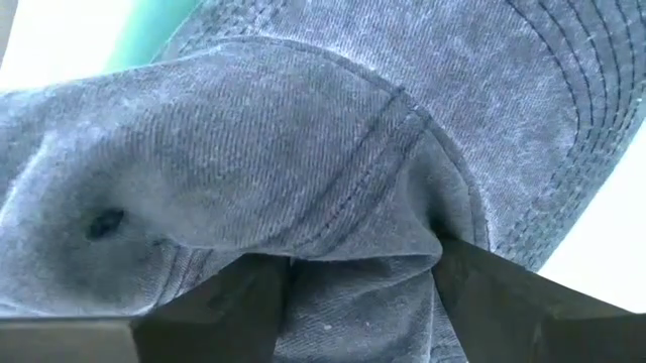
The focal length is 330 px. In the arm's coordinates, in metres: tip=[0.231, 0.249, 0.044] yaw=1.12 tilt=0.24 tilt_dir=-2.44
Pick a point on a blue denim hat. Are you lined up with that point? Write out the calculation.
Blue denim hat: pixel (302, 151)
Where the gripper would land: (355, 241)
Gap right in the image ≈ -0.010 m
Gap up in the image ≈ 0.034 m
Image right, in the arm's axes = (cos(yaw), sin(yaw)) = (cos(1.12), sin(1.12)) = (0.436, 0.900)
Image up, in the arm's axes = (-sin(yaw), cos(yaw)) = (-0.900, 0.436)
Move = gap right × image right + gap up × image up = -0.010 × (0.436, 0.900) + 0.034 × (-0.900, 0.436) = (-0.035, 0.006) m
Goal = tip + move = (0.231, 0.249) + (-0.035, 0.006) = (0.196, 0.255) m
Distance to move = √((-0.035)² + 0.006²) = 0.036 m
Lined up (within 0.02 m)? 0.036 ≥ 0.02, so no
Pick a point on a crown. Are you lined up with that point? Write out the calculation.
Crown: pixel (352, 251)
Where the gripper would land: (355, 241)
Gap right in the image ≈ 0.002 m
Gap up in the image ≈ 0.008 m (measured in the arm's xy plane; from this camera angle, the point appears below the landing spot)
Image right, in the arm's axes = (cos(yaw), sin(yaw)) = (cos(1.12), sin(1.12)) = (0.436, 0.900)
Image up, in the arm's axes = (-sin(yaw), cos(yaw)) = (-0.900, 0.436)
Move = gap right × image right + gap up × image up = 0.002 × (0.436, 0.900) + 0.008 × (-0.900, 0.436) = (-0.006, 0.005) m
Goal = tip + move = (0.231, 0.249) + (-0.006, 0.005) = (0.225, 0.254) m
Distance to move = √((-0.006)² + 0.005²) = 0.008 m
Lined up (within 0.02 m)? 0.008 < 0.02, so yes
